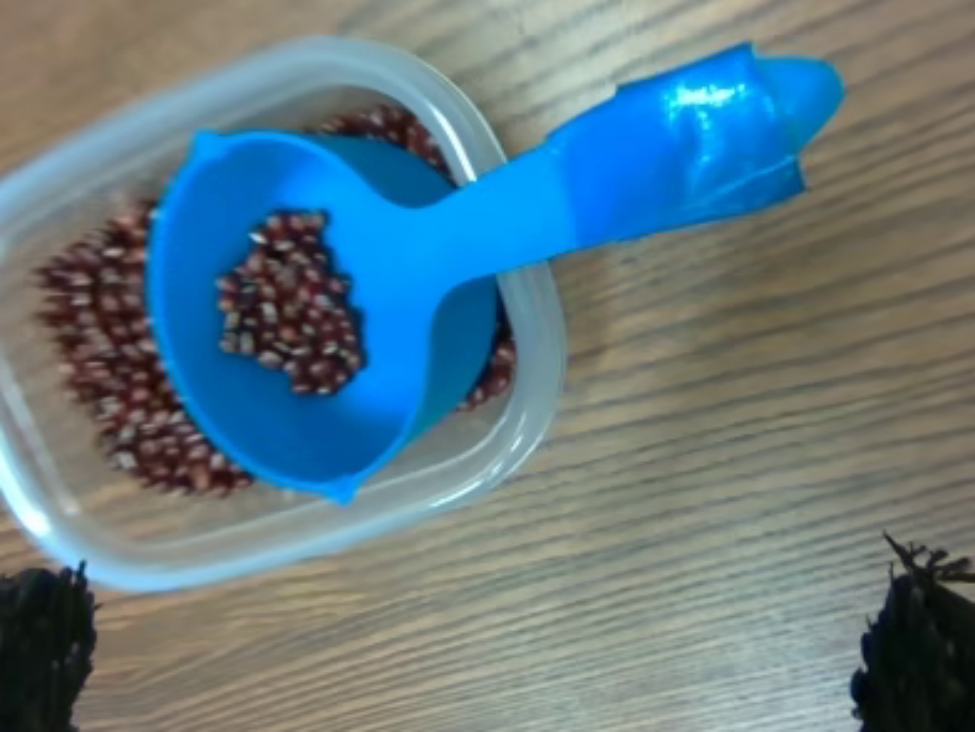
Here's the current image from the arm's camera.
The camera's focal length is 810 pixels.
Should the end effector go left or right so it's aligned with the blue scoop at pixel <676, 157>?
Right
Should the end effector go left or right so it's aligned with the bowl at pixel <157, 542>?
Left
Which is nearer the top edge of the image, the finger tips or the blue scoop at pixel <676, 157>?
The blue scoop at pixel <676, 157>
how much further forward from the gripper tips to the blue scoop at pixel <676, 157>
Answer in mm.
About 62 mm
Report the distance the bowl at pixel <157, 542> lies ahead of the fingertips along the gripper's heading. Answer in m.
About 0.107 m
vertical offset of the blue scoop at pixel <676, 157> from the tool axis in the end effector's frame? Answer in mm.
Up: 40 mm
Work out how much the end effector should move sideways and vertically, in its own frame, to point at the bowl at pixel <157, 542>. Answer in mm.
Left: 94 mm; down: 80 mm
